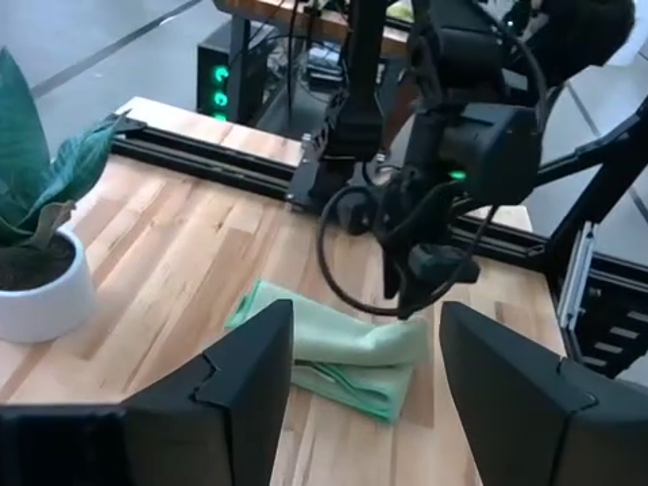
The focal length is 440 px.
Let me know the depth of pixel <425, 463>.
1) 29.2 in 2) 50.4 in 3) 16.9 in 4) 9.8 in
3
what is distance between pixel <546, 369> and pixel <280, 412>
1) 2.0 in 2) 1.2 in
1
whats closer to the camera pixel <24, 218> or pixel <280, 412>
1) pixel <24, 218> 2) pixel <280, 412>
2
Estimate depth: pixel <546, 369>.
1) 10.1 in 2) 1.4 in 3) 5.2 in 4) 2.7 in
4
Which one is more distant from the lens: pixel <132, 31> or pixel <235, 236>?
1) pixel <235, 236> 2) pixel <132, 31>
2
Tell me how far into the scene pixel <434, 172> sits, measured from the camera.
1) 9.5 in 2) 15.2 in
2
